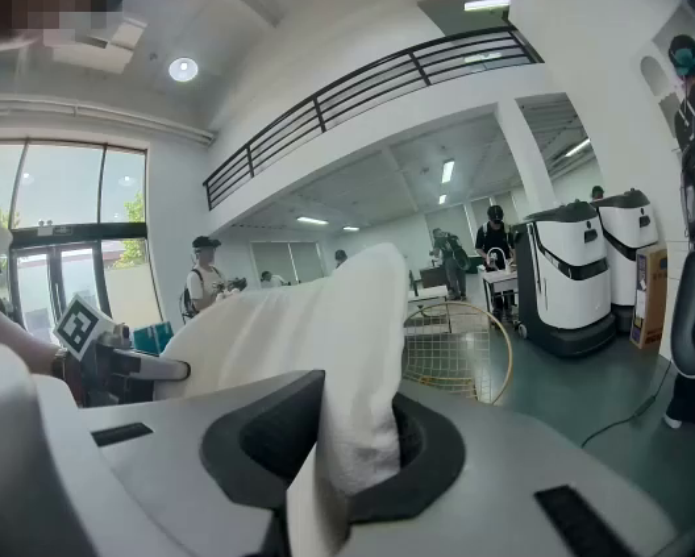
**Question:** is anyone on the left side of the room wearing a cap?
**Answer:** yes, a dark cap

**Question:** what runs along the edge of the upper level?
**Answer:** a black metal railing

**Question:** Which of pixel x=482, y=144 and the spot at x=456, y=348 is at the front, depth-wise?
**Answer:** spot at x=456, y=348

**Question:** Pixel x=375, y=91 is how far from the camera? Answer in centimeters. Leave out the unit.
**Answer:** 208

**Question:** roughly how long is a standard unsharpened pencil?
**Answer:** about 19 cm

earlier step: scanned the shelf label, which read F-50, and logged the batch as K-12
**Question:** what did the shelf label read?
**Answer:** F-50

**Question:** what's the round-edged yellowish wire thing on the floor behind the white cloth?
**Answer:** a wire basket or rack

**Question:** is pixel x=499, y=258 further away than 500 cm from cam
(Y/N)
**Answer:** N

